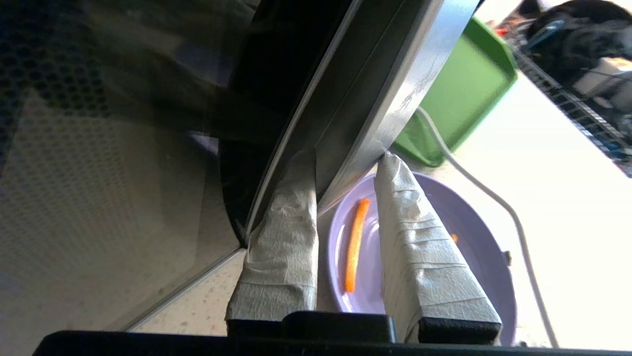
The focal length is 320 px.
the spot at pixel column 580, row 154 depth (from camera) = 51.7 centimeters
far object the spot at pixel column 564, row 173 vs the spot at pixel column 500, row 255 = the spot at pixel column 564, row 173
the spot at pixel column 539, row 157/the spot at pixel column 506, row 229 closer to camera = the spot at pixel column 506, row 229
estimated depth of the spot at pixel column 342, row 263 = 25.4 centimeters
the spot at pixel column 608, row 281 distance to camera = 39.0 centimeters
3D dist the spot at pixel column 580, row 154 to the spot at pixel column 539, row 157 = 11.7 centimeters
